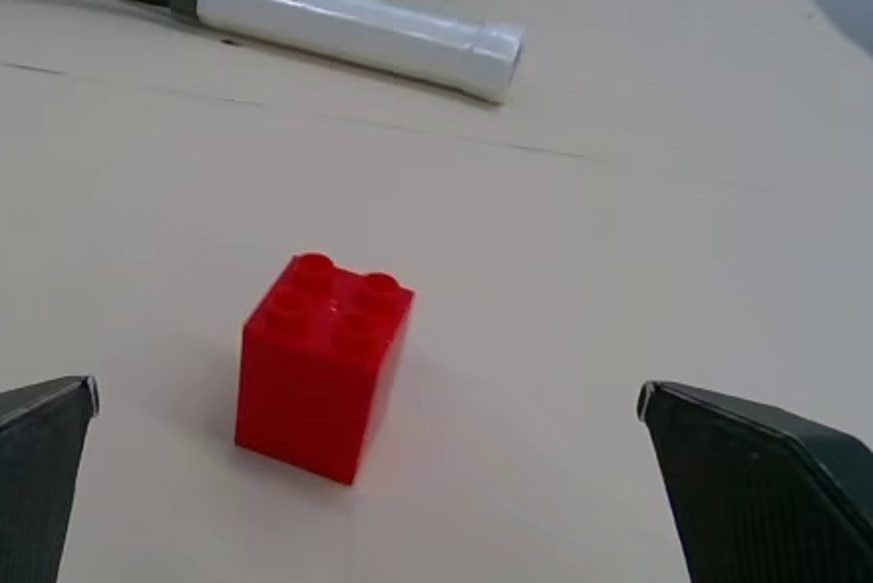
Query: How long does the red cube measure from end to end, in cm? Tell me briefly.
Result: I make the red cube about 4.5cm.
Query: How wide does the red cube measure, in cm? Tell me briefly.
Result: 3.1cm
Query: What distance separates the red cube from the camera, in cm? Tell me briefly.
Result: The depth is 15.7cm.
